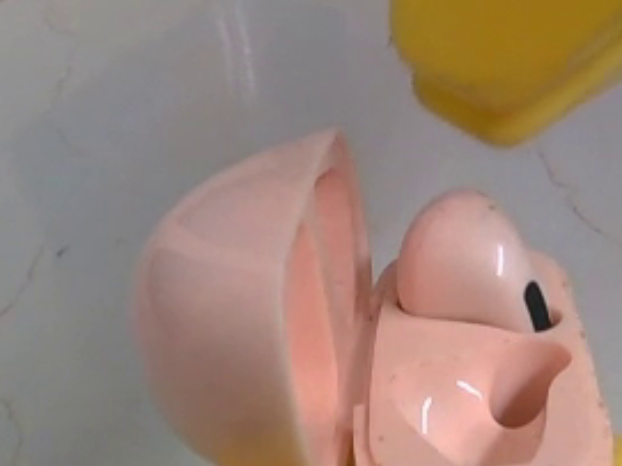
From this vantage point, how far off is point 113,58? 577 mm.
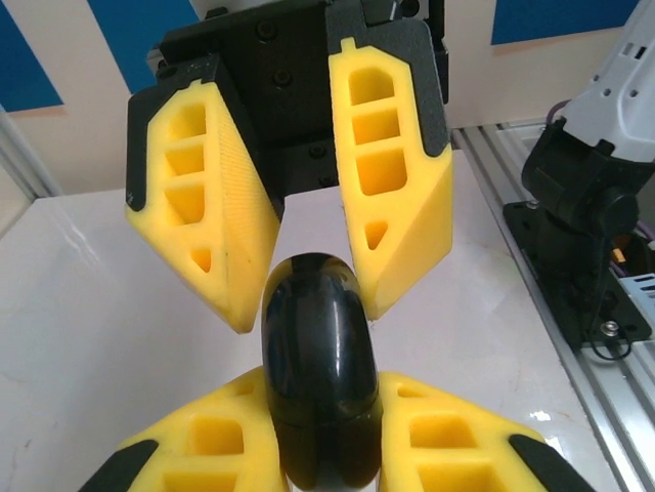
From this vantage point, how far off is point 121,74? 601 mm.
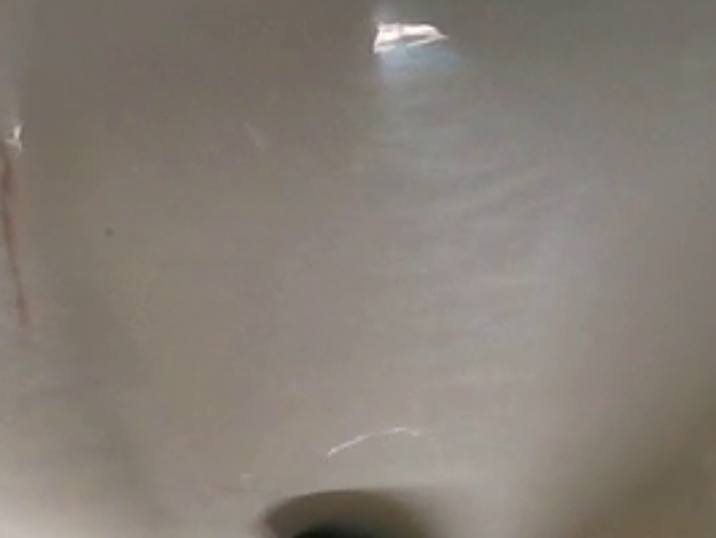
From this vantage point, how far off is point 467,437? 78 mm.
